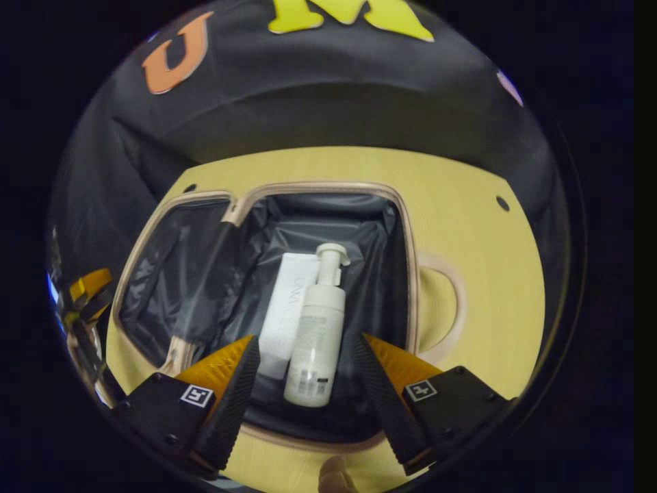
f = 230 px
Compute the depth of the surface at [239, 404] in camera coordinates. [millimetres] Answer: 73
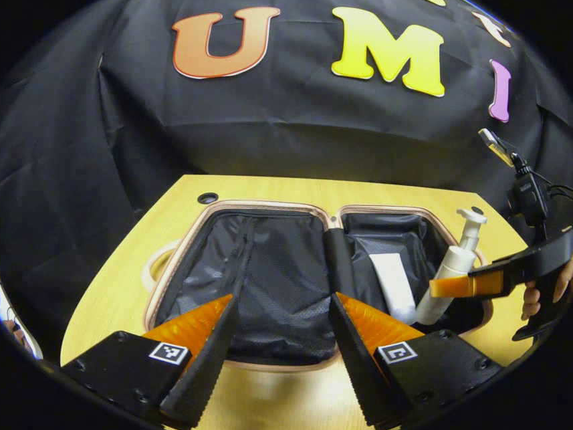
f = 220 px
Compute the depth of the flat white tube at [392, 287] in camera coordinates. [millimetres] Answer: 284
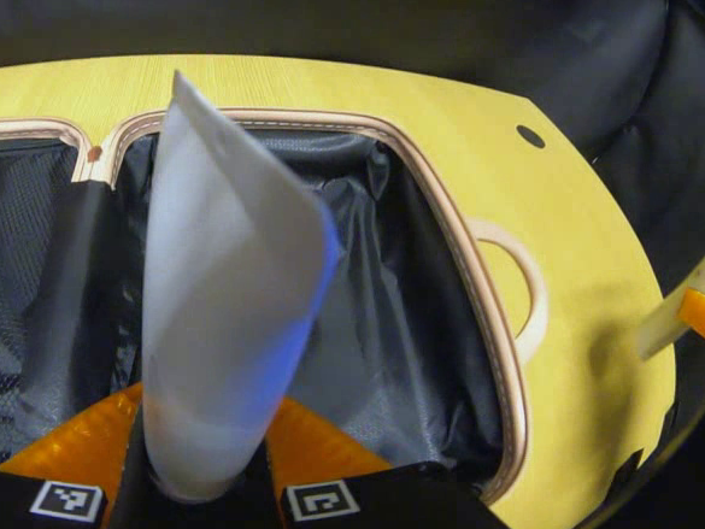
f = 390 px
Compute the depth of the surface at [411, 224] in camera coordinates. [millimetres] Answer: 271
